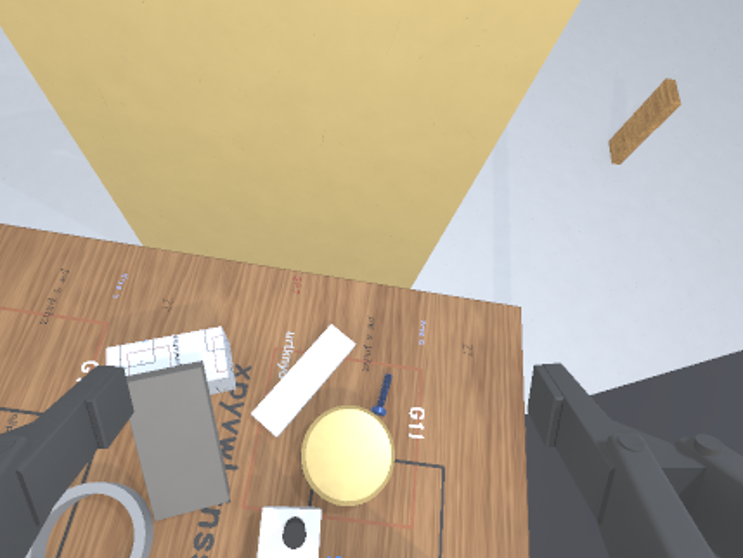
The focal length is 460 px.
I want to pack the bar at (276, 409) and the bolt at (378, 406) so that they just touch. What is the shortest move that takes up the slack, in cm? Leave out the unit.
4.3

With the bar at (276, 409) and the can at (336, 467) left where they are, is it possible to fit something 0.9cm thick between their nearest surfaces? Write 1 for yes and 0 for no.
1

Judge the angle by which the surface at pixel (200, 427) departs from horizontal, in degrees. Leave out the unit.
34

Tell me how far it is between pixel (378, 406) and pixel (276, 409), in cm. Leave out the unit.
10.0

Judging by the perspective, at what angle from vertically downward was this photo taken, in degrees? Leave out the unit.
25

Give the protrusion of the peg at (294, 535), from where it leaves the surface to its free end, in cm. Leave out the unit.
5.9

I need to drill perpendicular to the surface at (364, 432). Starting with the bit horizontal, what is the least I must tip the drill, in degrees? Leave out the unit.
90

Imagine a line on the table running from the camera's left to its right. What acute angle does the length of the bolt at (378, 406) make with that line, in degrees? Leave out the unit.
73

